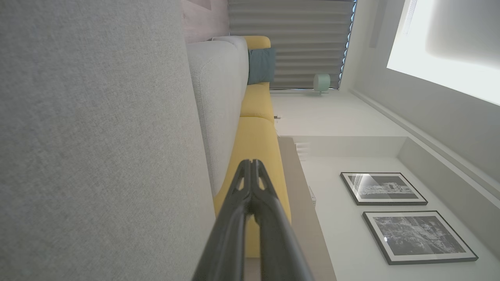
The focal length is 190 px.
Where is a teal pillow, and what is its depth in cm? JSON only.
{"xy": [261, 56], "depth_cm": 258.7}
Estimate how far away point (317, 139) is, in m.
2.133
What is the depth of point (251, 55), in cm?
253.8
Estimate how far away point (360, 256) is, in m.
1.231
